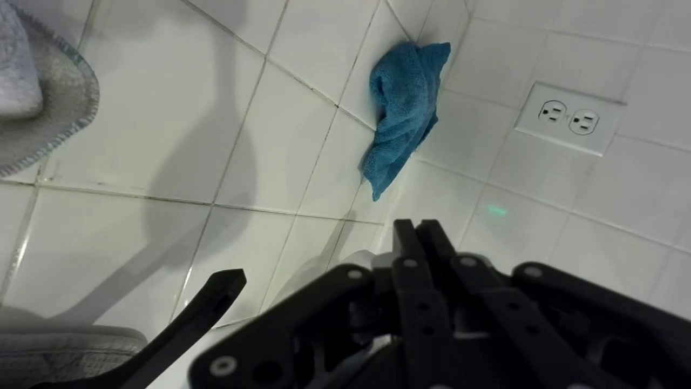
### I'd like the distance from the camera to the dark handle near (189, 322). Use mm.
~241 mm

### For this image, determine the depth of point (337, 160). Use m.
~0.423 m

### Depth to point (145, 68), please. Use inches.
~8.5 in

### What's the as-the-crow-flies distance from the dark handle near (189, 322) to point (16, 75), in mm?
~155 mm

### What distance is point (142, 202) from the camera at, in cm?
~24.6 cm

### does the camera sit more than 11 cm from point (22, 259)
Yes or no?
Yes

